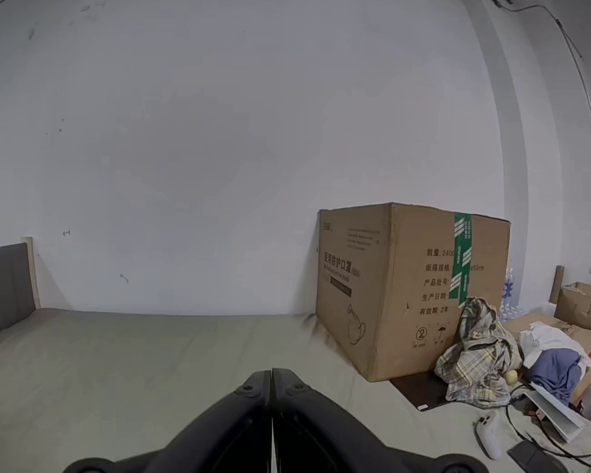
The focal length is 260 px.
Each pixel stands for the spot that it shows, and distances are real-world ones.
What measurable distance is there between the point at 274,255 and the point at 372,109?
2.960 ft

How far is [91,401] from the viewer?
1.317 feet

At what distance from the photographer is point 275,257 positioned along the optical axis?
117.2 centimetres

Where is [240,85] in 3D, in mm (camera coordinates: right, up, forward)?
(-245, 722, 1086)

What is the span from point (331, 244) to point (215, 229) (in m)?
0.51

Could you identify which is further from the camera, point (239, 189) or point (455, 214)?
point (239, 189)

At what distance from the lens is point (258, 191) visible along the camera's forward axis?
1.14 m

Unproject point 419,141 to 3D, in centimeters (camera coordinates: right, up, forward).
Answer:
(68.7, 53.2, 128.4)

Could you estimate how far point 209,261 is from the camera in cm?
110.9

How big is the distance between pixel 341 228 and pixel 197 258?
0.64m

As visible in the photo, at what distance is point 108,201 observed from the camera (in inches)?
38.98

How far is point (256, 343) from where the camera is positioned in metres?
0.85

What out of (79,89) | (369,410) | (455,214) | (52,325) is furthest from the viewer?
(79,89)

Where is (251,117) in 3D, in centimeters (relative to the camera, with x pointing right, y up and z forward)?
(-19.4, 55.1, 110.7)

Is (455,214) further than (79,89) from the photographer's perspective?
No

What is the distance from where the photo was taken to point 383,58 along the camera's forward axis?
3.991 ft

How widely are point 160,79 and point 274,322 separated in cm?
127.6

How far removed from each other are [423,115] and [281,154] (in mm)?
869

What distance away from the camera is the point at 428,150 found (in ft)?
4.26

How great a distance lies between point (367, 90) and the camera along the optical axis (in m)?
1.21

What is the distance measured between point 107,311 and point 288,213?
39.81 inches

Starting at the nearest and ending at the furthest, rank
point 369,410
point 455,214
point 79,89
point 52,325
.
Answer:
point 369,410 < point 455,214 < point 52,325 < point 79,89

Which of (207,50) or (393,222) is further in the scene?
(207,50)
